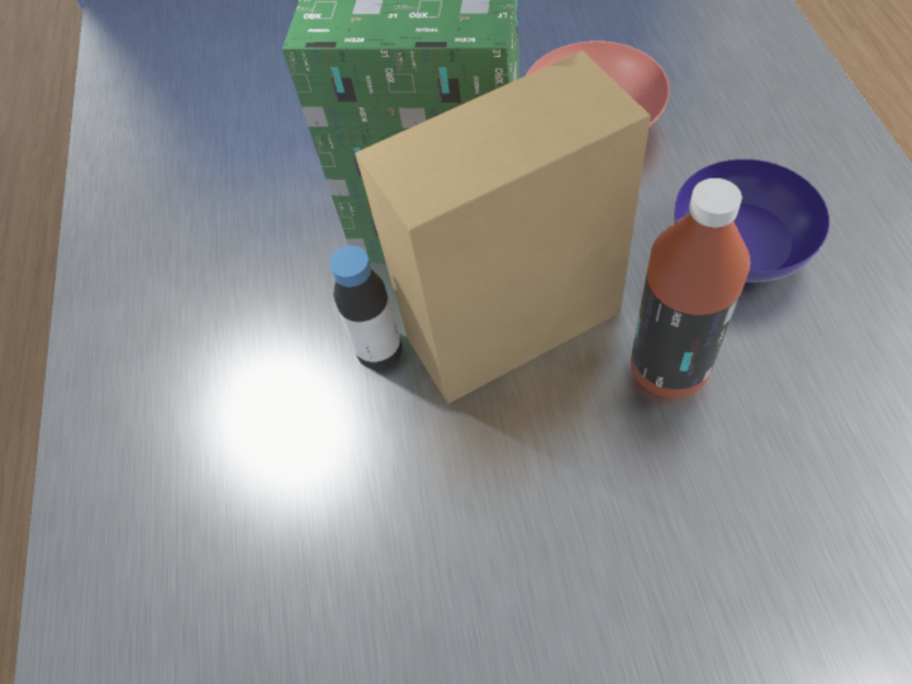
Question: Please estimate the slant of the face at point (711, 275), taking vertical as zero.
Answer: approximately 27°

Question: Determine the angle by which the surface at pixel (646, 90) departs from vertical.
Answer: approximately 46°

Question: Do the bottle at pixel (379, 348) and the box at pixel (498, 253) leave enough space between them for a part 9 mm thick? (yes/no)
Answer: no

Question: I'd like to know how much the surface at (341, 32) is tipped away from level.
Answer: approximately 0°

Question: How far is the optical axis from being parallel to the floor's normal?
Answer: approximately 32°

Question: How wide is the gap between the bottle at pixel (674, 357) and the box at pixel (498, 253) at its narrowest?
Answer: approximately 32 mm

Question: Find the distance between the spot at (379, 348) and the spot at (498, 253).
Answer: approximately 174 mm

